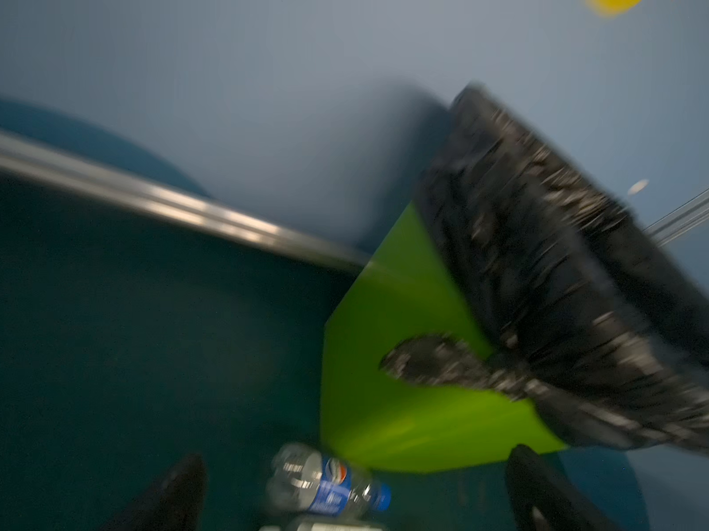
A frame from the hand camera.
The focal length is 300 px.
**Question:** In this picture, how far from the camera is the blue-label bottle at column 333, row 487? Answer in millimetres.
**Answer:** 332 millimeters.

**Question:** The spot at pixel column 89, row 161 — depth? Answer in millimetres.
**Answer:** 383 millimeters.

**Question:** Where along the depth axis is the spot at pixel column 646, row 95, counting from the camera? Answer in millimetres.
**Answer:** 410 millimeters.

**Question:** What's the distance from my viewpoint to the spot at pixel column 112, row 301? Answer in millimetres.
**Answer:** 380 millimeters.

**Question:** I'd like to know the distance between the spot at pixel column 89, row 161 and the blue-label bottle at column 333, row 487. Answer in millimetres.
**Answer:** 483 millimeters.

